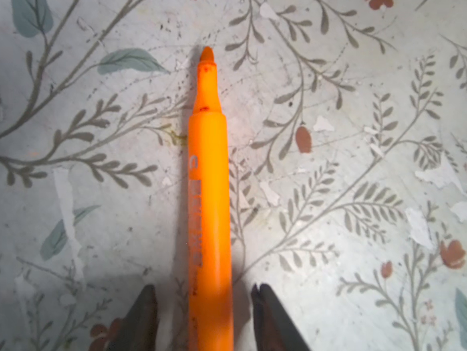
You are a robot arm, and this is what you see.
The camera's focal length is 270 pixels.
What's the depth to the orange pen at pixel 212,347?
a: 9 cm b: 2 cm c: 5 cm
a
